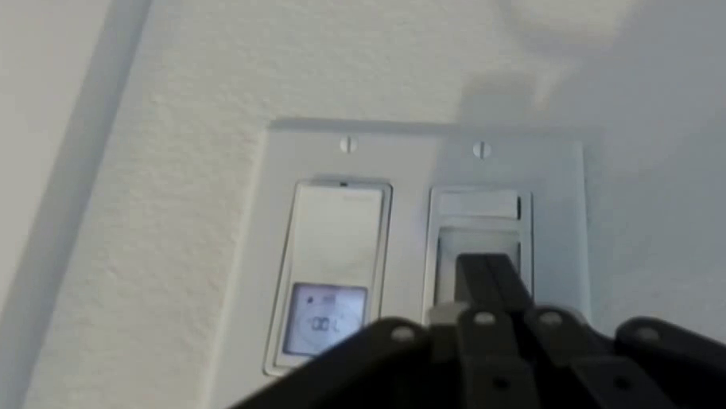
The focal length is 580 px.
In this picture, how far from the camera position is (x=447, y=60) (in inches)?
8.91

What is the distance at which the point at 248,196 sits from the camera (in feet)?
0.671

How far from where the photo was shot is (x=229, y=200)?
0.207 m

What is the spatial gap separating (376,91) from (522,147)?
0.059 meters

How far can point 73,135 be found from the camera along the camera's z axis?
0.727ft

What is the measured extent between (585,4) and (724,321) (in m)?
0.131

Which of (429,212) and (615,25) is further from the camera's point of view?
(615,25)

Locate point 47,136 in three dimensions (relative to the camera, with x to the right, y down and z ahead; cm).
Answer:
(-11.7, -2.5, 22.1)

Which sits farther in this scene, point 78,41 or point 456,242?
point 78,41

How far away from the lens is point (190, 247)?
0.656 ft

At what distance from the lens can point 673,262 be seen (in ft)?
0.601

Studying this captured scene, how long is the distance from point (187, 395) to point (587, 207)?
0.465ft

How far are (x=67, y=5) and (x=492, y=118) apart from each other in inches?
7.13

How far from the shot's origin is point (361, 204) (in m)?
0.195

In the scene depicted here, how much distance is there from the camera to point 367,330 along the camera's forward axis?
120 millimetres

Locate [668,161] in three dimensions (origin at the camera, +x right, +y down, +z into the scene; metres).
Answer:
(0.105, -0.015, 0.199)

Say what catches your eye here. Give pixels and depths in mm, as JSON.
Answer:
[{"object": "plate", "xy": [412, 161], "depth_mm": 201}]

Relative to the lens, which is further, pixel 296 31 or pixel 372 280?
pixel 296 31
